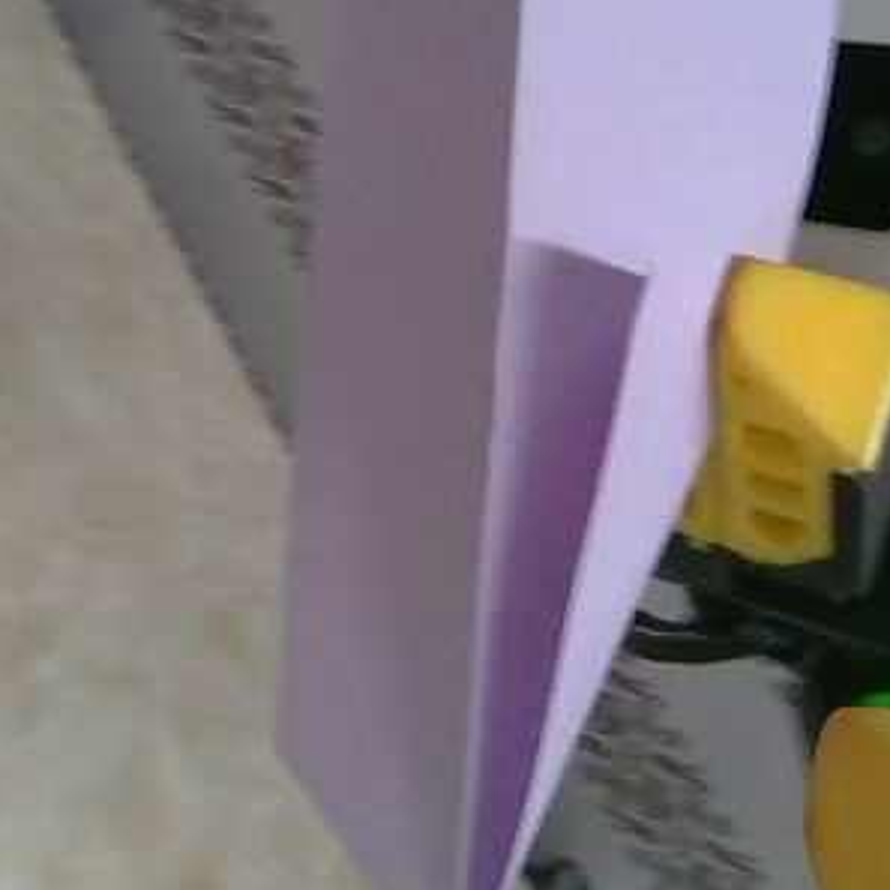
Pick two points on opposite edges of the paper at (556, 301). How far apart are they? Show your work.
Real size: about 6.2 cm
Opposite edges: (312, 276), (708, 317)
Apparent size = sqrt((708 - 312)^2 + (317 - 276)^2) = 398 px
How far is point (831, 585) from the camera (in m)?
0.215
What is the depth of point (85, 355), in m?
0.592
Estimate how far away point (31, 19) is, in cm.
74.7
